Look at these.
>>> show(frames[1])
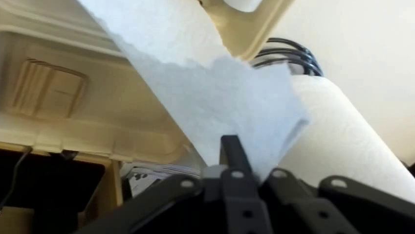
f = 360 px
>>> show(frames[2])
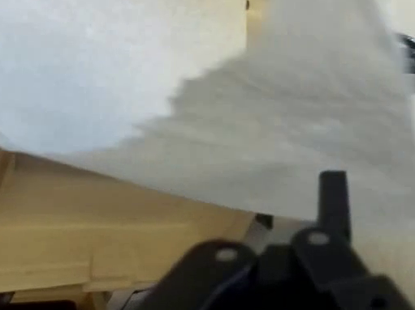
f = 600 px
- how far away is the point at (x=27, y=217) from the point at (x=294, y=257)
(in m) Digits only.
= 0.265
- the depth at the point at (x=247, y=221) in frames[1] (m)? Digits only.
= 0.095
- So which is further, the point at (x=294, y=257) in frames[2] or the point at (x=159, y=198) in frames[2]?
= point at (x=159, y=198) in frames[2]
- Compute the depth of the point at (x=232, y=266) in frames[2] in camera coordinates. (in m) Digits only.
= 0.114
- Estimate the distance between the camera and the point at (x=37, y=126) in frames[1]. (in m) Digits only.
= 0.371
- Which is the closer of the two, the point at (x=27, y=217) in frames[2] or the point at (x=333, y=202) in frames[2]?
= point at (x=333, y=202) in frames[2]
